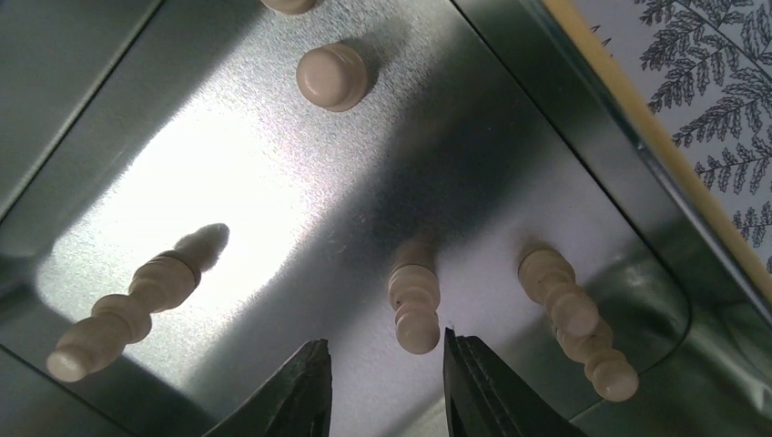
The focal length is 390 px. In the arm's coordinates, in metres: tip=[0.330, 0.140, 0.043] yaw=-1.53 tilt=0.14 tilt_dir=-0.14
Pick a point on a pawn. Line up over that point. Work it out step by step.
Pawn: pixel (413, 284)
Spot straight below the gripper: (395, 347)
Gap right in the picture ≈ 0.006 m
Gap up in the picture ≈ 0.009 m
Picture right, in the arm's axes = (cos(yaw), sin(yaw)) = (cos(-1.53), sin(-1.53)) = (0.041, -0.999)
Picture up, in the arm's axes = (-sin(yaw), cos(yaw)) = (0.999, 0.041)
Move = gap right × picture right + gap up × picture up = 0.006 × (0.041, -0.999) + 0.009 × (0.999, 0.041) = (0.009, -0.006) m
Target = tip + move = (0.330, 0.140) + (0.009, -0.006) = (0.339, 0.134) m
Distance to move = √(0.009² + (-0.006)²) = 0.011 m
Lined up before the move (within 0.02 m)? 0.011 < 0.02, so yes
